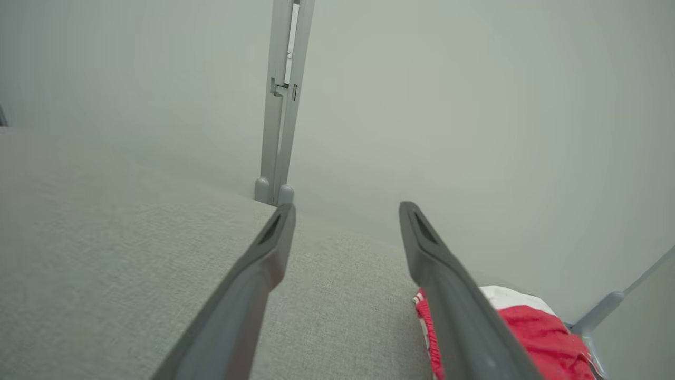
Query: Could you estimate how far the point at (571, 292) is from the camera?
Result: approximately 67.0cm
Query: Is the point at (337, 130) less than 100cm out from the lens? Return a boolean.
Result: true
Query: Looking at this photo, would you say the point at (373, 314) is nearer to the camera than the point at (376, 145)? Return a boolean.
Result: true
Query: Give me the depth of the point at (83, 35).
Result: approximately 63.4cm
Query: distance from camera to the point at (277, 79)?
Result: approximately 59.1cm
Query: Is the gap between the camera and the point at (622, 237) smaller than 100cm? Return a boolean.
Result: true
Query: What's the distance between the point at (277, 79) and the point at (622, 237)?
Result: approximately 88.1cm
Query: need distance the point at (83, 35) to the point at (376, 145)
Result: approximately 80.1cm
